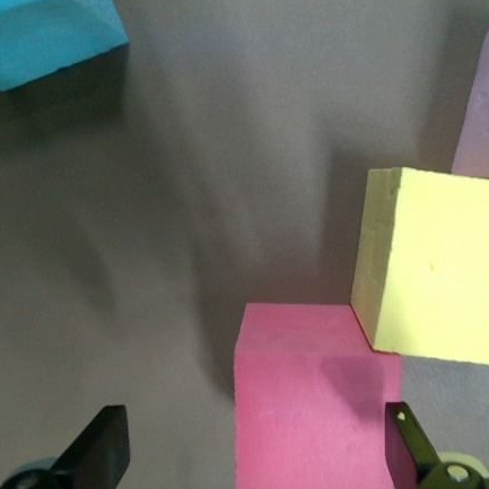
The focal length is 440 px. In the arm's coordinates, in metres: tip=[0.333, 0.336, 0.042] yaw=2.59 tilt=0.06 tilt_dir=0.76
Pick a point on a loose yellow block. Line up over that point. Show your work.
Loose yellow block: pixel (464, 265)
Where the gripper would land: (257, 409)
Offset right in the picture ≈ 0.071 m
Offset up in the picture ≈ 0.057 m
Picture right, in the arm's axes = (cos(yaw), sin(yaw)) = (cos(2.59), sin(2.59)) = (-0.852, 0.524)
Picture up, in the arm's axes = (-sin(yaw), cos(yaw)) = (-0.524, -0.852)
Move = offset right · picture right + offset up · picture up = 0.071 · (-0.852, 0.524) + 0.057 · (-0.524, -0.852) = (-0.090, -0.011) m
Target = tip + move = (0.333, 0.336) + (-0.090, -0.011) = (0.243, 0.325) m
Length of the move = √((-0.090)² + (-0.011)²) = 0.091 m
Lined up already (within 0.02 m)? 0.091 ≥ 0.02, so no
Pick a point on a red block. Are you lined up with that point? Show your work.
Red block: pixel (312, 407)
Where the gripper would land: (257, 409)
Offset right in the picture ≈ 0.020 m
Offset up in the picture ≈ 0.006 m
Picture right, in the arm's axes = (cos(yaw), sin(yaw)) = (cos(2.59), sin(2.59)) = (-0.852, 0.524)
Picture up, in the arm's axes = (-sin(yaw), cos(yaw)) = (-0.524, -0.852)
Move = offset right · picture right + offset up · picture up = 0.020 · (-0.852, 0.524) + 0.006 · (-0.524, -0.852) = (-0.020, 0.005) m
Target = tip + move = (0.333, 0.336) + (-0.020, 0.005) = (0.313, 0.341) m
Length of the move = √((-0.020)² + 0.005²) = 0.021 m
Lined up (within 0.02 m)? 0.021 ≥ 0.02, so no
